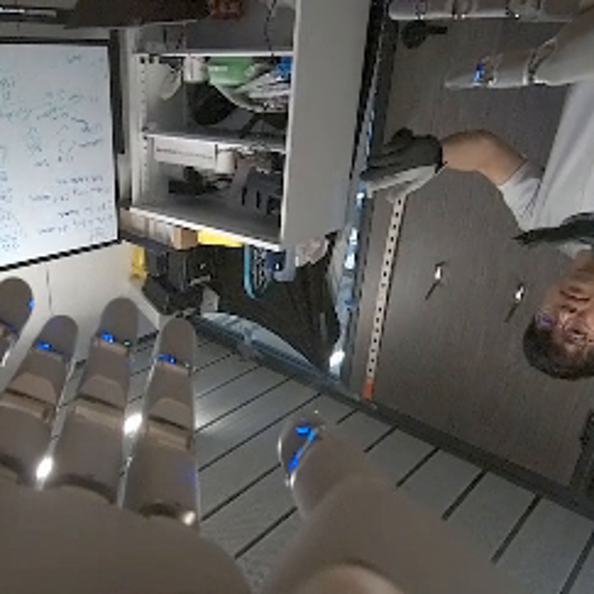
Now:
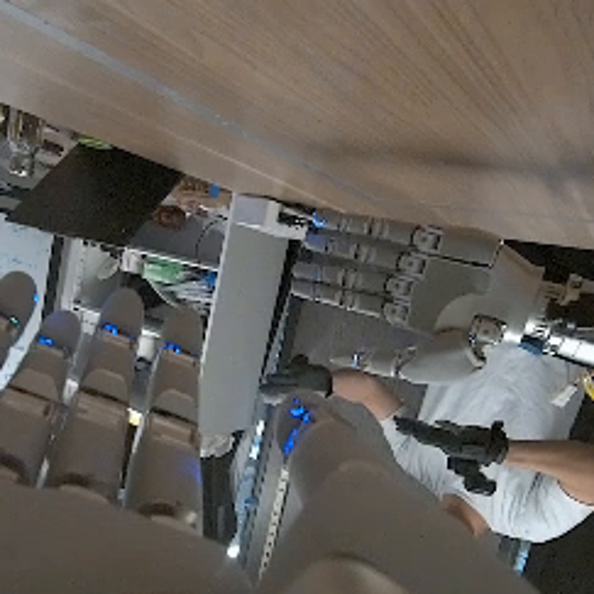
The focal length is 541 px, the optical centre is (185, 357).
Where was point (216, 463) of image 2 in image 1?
[312, 270]
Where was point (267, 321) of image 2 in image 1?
[355, 99]
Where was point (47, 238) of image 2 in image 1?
[103, 62]
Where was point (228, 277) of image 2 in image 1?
[306, 50]
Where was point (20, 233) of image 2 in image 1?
[75, 63]
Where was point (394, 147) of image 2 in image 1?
out of view
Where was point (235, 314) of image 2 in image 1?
[318, 96]
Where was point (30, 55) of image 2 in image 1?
out of view
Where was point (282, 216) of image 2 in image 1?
out of view
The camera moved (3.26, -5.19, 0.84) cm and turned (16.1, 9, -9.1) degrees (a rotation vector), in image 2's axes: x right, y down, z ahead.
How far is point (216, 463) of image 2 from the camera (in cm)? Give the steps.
Match in image 1: (312, 270)
Lens distortion: small, but non-square pixels can throw off triangulation
Estimated depth ~ 248.1 cm
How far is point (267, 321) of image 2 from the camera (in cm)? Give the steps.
Match in image 1: (355, 99)
Lens distortion: small, but non-square pixels can throw off triangulation
Estimated depth ~ 224.7 cm
